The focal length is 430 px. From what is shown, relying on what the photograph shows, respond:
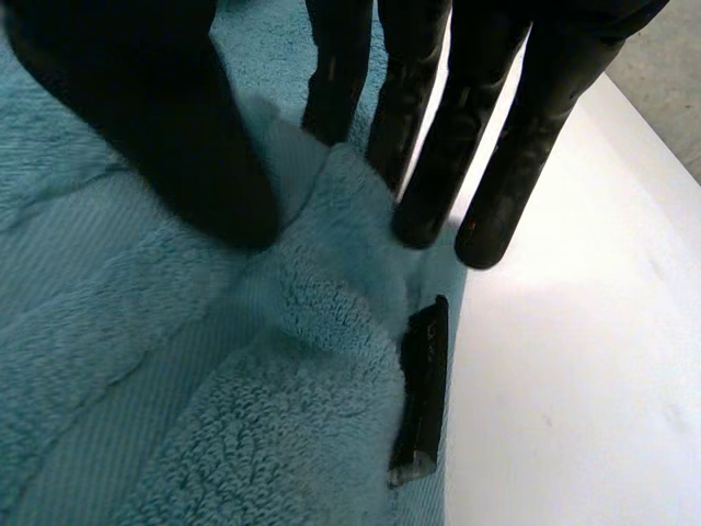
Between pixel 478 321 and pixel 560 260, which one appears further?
pixel 560 260

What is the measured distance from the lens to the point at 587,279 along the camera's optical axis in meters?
0.23

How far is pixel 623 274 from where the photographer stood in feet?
0.83

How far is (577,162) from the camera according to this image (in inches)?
12.56

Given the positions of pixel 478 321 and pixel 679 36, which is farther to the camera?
pixel 679 36

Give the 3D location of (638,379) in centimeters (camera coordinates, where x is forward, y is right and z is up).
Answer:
(20.4, 13.9, -5.7)

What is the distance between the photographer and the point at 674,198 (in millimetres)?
389

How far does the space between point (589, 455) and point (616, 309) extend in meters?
0.10

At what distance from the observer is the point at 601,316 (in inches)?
8.64

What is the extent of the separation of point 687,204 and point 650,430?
12.07 inches

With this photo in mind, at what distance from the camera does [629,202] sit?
1.068 ft

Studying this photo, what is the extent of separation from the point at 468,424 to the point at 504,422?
1.7cm

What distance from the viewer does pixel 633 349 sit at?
0.22 meters

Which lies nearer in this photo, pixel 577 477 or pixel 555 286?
pixel 577 477

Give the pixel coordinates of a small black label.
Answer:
(423, 388)

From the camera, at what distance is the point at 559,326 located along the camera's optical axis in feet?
0.65

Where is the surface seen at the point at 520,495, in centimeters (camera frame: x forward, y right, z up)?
(14.2, 5.8, -7.9)

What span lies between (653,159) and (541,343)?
1.165 ft
